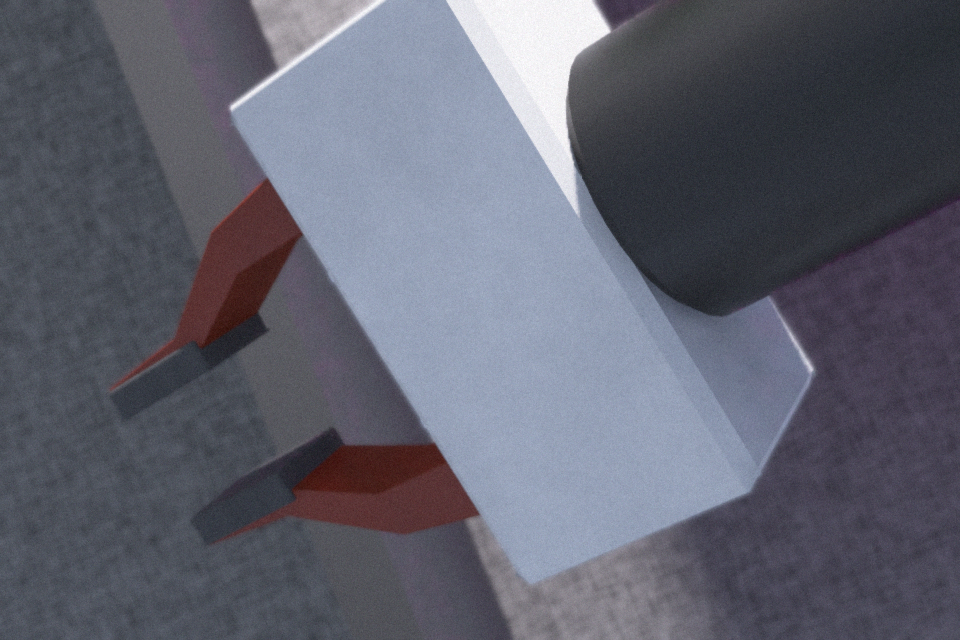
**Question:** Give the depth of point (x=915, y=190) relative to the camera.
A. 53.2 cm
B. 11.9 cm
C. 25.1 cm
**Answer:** C

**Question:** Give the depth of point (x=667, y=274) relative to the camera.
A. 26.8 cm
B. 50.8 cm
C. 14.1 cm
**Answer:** A

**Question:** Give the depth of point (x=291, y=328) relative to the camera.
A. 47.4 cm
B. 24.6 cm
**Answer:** A

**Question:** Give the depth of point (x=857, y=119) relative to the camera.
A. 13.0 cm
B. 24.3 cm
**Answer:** B

